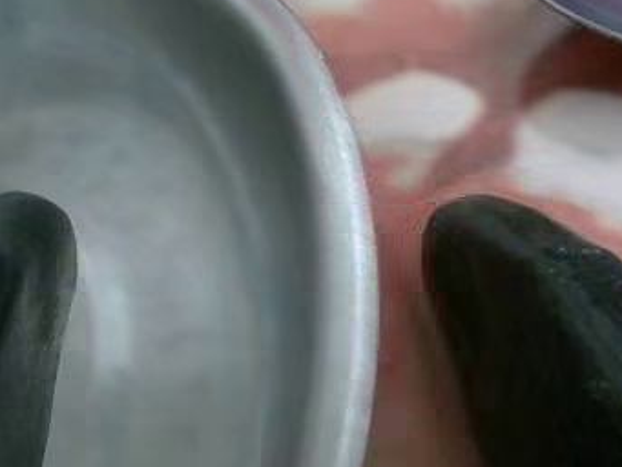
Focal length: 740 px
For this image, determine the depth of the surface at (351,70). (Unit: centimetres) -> 13.3
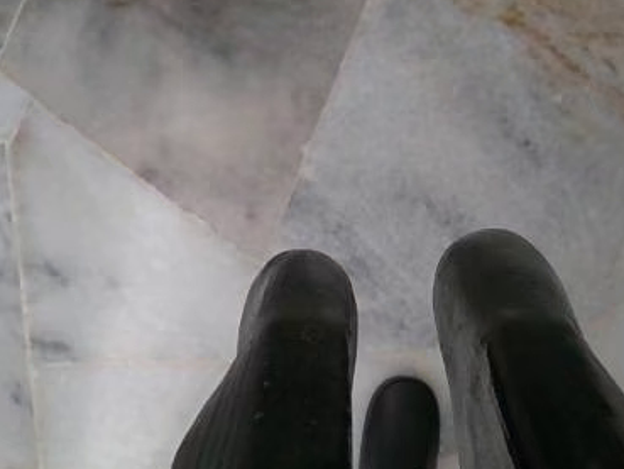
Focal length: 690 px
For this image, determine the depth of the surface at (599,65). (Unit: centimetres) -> 64.1
